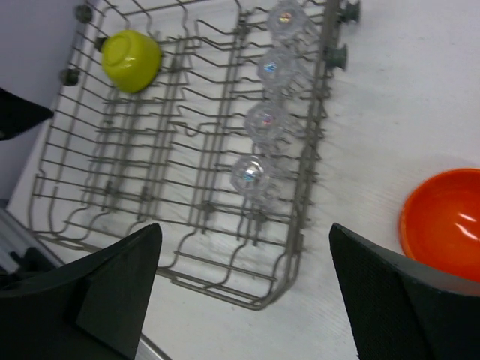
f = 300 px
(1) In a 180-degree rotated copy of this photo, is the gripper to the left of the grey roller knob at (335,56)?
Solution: No
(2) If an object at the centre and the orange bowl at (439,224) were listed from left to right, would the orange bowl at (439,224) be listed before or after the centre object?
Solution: After
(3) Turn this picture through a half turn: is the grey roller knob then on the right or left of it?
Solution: Left
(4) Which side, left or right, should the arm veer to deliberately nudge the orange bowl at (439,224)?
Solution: Right
